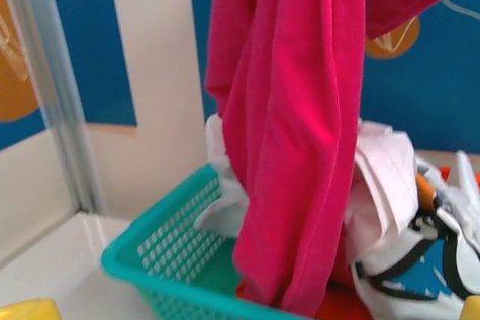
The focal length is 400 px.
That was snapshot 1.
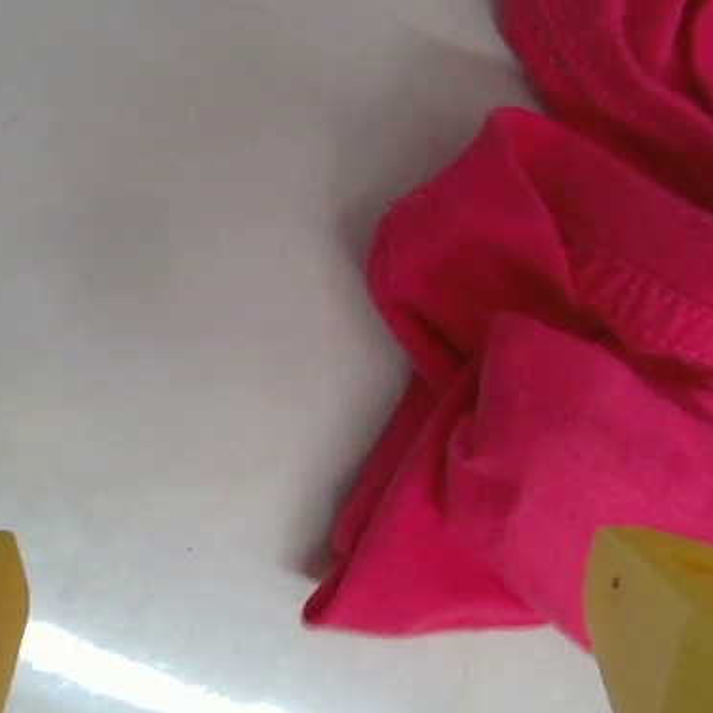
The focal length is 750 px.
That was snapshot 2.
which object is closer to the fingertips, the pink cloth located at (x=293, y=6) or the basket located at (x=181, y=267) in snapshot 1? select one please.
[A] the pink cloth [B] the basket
A
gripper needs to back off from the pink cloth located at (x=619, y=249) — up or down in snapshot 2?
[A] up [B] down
B
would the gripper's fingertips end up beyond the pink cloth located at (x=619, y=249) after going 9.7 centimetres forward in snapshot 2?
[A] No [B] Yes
B
